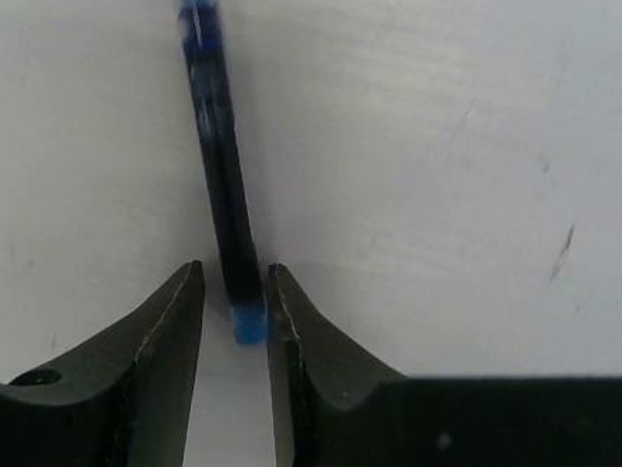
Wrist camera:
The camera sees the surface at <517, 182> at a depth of 14.9 centimeters.
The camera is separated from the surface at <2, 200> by 14.0 centimeters.
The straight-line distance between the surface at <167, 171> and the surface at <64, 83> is 3.4 centimeters.
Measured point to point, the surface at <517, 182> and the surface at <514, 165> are 0.5 centimeters apart.
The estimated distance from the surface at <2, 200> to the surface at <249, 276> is 6.9 centimeters.
